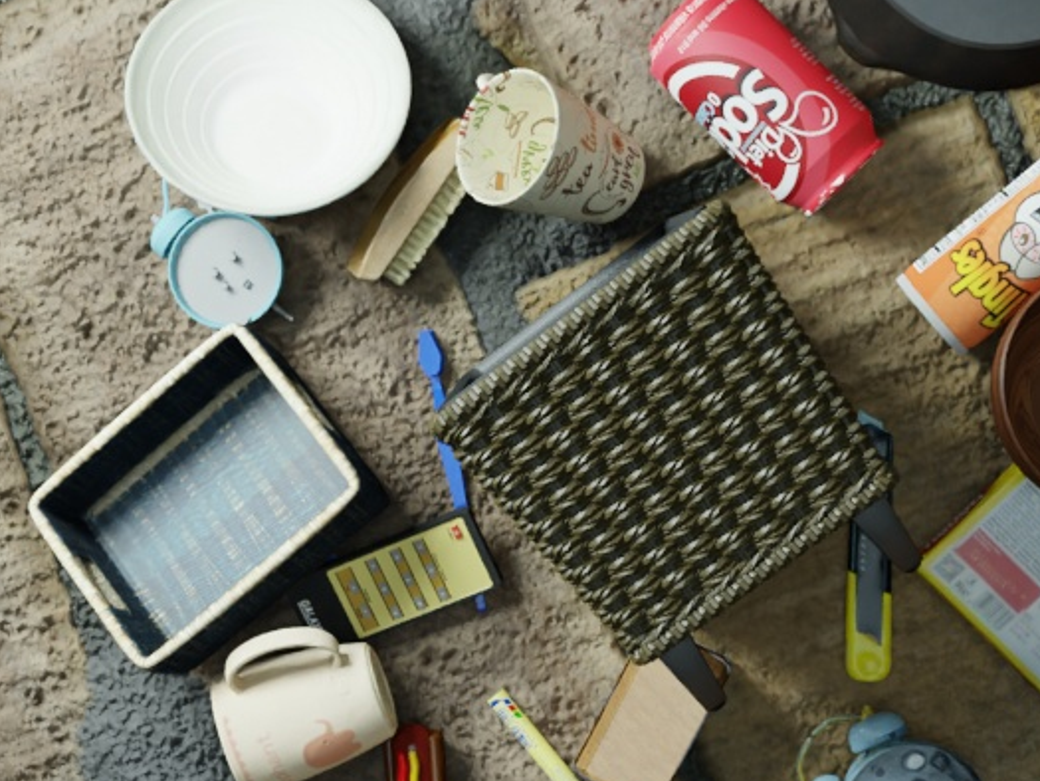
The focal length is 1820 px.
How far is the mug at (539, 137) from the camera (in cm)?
111.8
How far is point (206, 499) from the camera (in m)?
1.13
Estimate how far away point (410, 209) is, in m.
1.14
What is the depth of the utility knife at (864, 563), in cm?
114.4
